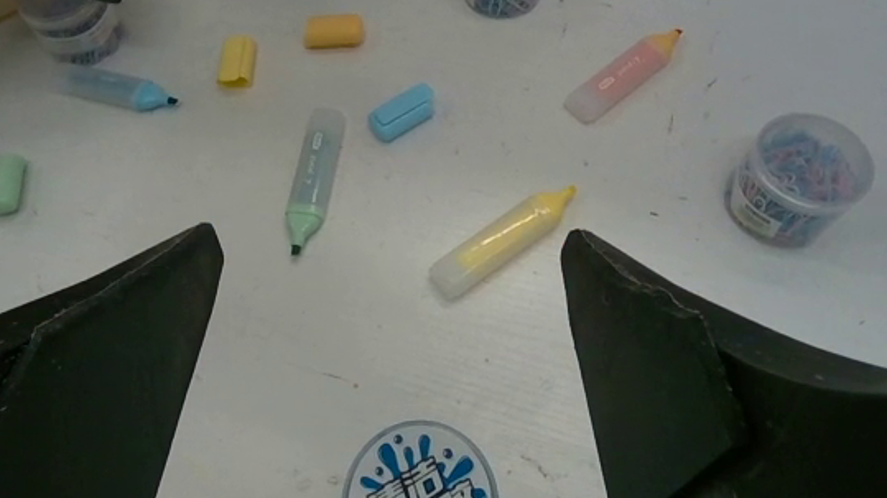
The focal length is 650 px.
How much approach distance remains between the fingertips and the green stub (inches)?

7.3 inches

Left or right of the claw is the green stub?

left

